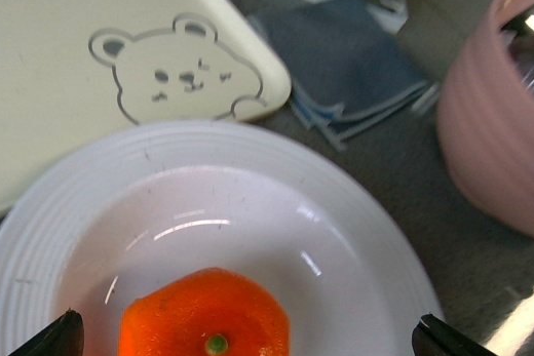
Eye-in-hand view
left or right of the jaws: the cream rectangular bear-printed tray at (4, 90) The answer is left.
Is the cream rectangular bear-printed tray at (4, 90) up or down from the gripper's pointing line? In the gripper's frame, pointing straight at the cream rectangular bear-printed tray at (4, 90) requires the gripper to move up.
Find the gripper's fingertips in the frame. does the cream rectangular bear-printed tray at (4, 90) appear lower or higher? The cream rectangular bear-printed tray at (4, 90) is higher in the frame.
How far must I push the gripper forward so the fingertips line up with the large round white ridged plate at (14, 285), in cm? The large round white ridged plate at (14, 285): 5.1 cm.
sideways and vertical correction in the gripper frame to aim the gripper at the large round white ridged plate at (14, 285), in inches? Aligning the claw with the large round white ridged plate at (14, 285) in the end effector's frame takes 3.3 in left and 1.0 in down.
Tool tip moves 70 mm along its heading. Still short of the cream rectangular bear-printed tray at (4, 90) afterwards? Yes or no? yes
